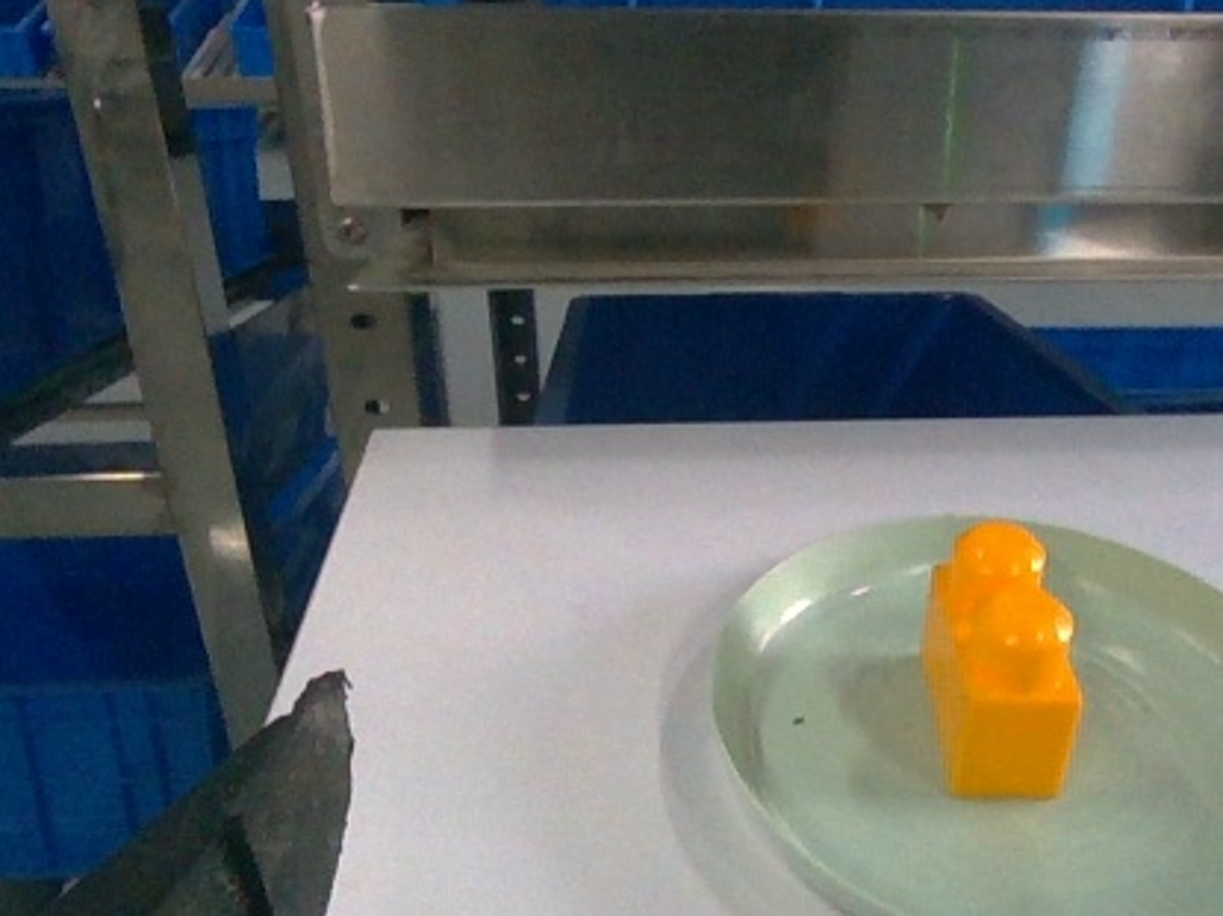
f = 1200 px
Prompt: Assuming grippers parked at each side edge of the image and the closer one picks things up, will the right gripper pick up the deep blue plastic crate at (78, 708)?
Response: no

Prompt: In the picture, is moving to the glossy orange-yellow plastic brick at (1006, 693) from the centre a move towards or away from the left edge?
Response: away from

